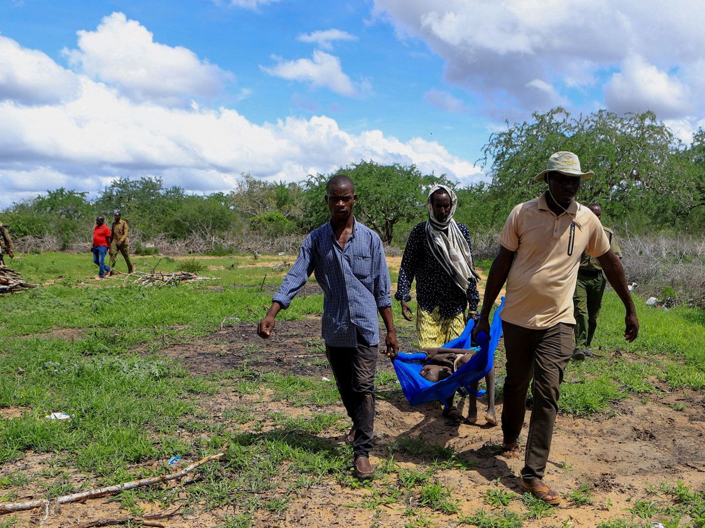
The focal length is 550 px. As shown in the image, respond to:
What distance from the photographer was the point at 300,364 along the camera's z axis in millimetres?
6380

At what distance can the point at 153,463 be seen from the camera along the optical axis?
3740 mm

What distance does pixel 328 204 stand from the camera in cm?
352

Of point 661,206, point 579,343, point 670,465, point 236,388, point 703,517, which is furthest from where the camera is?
point 661,206

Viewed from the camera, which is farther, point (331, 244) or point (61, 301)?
point (61, 301)

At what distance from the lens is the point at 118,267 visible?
19104 millimetres

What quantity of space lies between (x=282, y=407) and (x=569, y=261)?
2.80m

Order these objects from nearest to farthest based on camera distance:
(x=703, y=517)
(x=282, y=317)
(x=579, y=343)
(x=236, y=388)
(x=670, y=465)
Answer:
(x=703, y=517), (x=670, y=465), (x=236, y=388), (x=579, y=343), (x=282, y=317)

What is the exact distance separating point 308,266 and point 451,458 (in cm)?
170

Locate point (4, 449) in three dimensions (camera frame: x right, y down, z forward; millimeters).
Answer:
(-2393, 1275, 3867)

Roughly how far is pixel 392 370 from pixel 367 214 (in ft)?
72.4

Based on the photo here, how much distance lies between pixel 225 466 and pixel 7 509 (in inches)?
47.5

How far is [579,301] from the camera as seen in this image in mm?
6291

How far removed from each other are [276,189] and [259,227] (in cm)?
1280

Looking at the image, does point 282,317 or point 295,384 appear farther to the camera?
point 282,317

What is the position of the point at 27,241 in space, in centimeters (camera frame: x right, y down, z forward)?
(-1554, -107, 2687)

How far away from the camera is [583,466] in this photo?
3793 millimetres

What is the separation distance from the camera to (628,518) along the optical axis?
3.07m

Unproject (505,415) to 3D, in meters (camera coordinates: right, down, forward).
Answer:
(1.08, 1.07, 3.86)

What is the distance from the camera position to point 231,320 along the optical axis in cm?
888

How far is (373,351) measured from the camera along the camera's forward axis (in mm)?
3646

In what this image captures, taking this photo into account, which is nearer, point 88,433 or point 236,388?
point 88,433

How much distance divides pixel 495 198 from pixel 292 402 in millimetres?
17569
